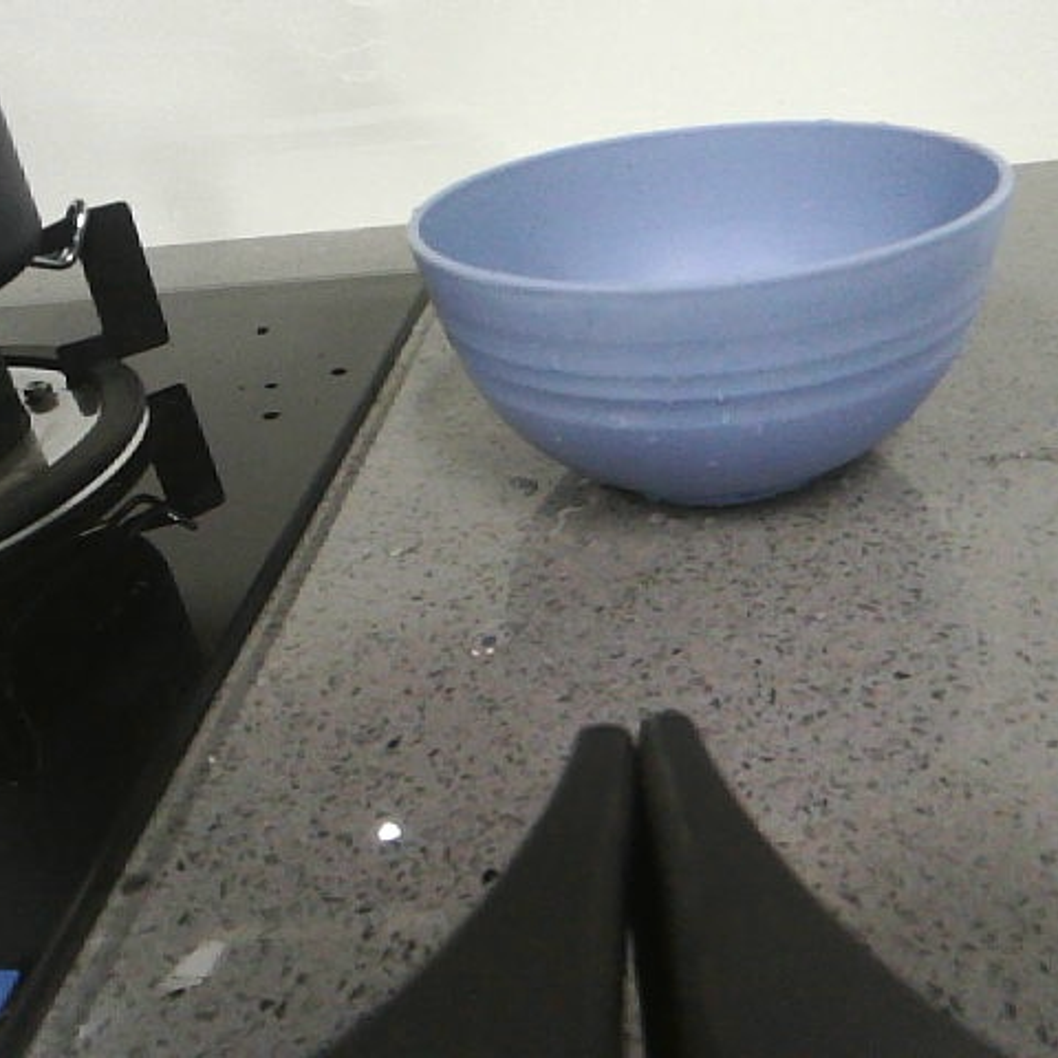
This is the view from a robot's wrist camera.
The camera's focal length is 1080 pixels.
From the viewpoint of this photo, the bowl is 21.4 cm away.
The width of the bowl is 12.5 cm.
